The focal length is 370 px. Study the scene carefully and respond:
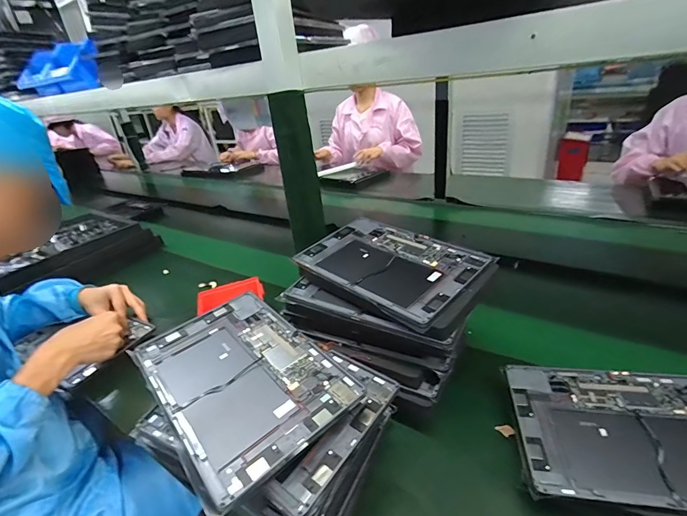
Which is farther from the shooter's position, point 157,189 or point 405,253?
point 157,189

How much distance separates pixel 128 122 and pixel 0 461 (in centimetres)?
208.8

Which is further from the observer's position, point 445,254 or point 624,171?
point 624,171

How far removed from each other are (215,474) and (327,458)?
0.10 m

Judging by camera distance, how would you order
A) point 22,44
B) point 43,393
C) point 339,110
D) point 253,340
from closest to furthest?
point 253,340, point 43,393, point 22,44, point 339,110

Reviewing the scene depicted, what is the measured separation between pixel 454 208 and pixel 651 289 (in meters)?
0.56

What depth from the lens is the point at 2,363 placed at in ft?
1.96

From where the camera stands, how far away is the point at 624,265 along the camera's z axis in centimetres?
88.5

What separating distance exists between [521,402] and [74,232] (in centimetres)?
117.0

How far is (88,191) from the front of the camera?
2322mm

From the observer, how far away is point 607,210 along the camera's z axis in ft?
3.11

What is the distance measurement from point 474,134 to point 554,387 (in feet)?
6.78

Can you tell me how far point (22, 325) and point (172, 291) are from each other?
0.29m

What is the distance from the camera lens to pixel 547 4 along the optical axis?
0.50 meters

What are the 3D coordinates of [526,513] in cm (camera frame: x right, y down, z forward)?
(18.6, 25.8, 37.1)

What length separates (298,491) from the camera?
0.33m

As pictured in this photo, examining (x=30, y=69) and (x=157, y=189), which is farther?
(x=157, y=189)

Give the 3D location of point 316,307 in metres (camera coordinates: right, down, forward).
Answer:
(-0.039, 0.071, 0.525)

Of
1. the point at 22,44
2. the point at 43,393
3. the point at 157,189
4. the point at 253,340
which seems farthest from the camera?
the point at 157,189

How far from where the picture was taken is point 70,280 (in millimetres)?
815

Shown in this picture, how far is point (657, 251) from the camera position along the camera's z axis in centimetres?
80.8

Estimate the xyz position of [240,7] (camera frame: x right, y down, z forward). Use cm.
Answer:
(-16.0, -38.8, 56.7)

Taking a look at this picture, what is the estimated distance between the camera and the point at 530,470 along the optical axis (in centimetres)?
38.2
